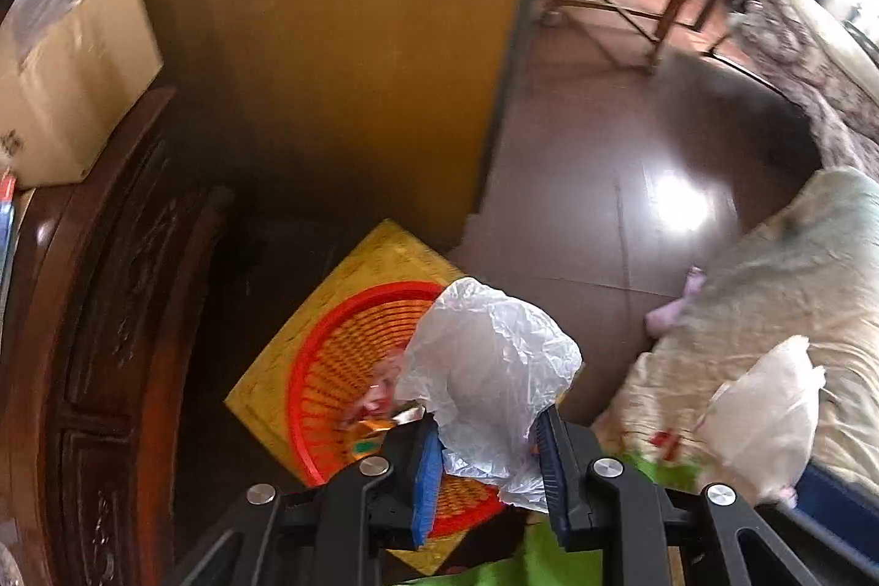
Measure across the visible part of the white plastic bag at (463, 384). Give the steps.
Real span ≈ 4.3 cm
Endpoints: (403, 369), (548, 405)
Span in the image = √((548 − 403)² + (405 − 369)²) = 149 px
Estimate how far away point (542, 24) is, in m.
1.108
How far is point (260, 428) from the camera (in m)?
0.408
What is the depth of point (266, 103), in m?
0.390
